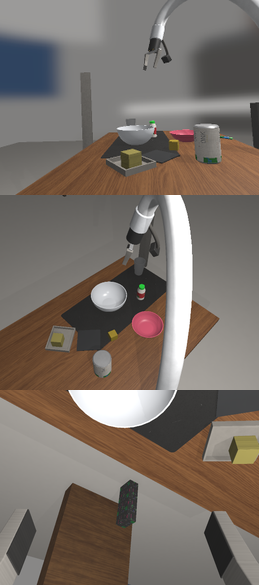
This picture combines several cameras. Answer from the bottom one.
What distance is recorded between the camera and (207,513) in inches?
96.38

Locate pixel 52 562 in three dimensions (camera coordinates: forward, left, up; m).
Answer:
(1.719, 0.614, -0.598)

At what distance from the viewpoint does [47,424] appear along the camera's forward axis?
1.617m

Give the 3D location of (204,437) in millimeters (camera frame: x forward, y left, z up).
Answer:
(517, -175, 116)

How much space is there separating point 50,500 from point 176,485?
2122 mm

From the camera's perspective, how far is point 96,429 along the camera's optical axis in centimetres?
51.9

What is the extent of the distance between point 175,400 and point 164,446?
4.86 inches

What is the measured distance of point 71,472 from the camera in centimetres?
205.2

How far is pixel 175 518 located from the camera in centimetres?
259.8

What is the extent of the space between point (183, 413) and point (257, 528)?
0.605m

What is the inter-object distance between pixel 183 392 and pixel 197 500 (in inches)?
15.07

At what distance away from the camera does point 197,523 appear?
2.657 m

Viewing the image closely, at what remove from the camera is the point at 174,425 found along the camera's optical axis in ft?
1.627

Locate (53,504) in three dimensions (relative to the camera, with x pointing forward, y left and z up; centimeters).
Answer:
(256.8, 90.8, -20.6)

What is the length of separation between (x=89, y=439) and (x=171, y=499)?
184.0 cm

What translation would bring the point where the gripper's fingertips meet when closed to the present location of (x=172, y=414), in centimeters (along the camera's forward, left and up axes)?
(36.7, -9.7, 17.2)

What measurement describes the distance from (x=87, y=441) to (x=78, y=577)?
154.0 cm

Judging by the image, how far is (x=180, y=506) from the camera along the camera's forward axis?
2386 millimetres

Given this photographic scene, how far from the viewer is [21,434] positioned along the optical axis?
1712 millimetres
